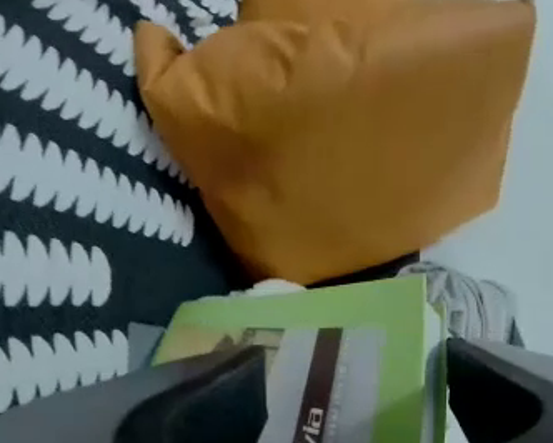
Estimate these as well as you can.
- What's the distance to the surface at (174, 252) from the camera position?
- 26.2 cm
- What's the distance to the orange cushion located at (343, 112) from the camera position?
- 17.7 cm
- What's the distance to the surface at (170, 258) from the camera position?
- 25.7 cm
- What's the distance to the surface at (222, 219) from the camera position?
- 24.7 cm
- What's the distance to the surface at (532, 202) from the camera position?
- 34.6 cm
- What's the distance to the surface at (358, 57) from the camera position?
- 15.6 cm
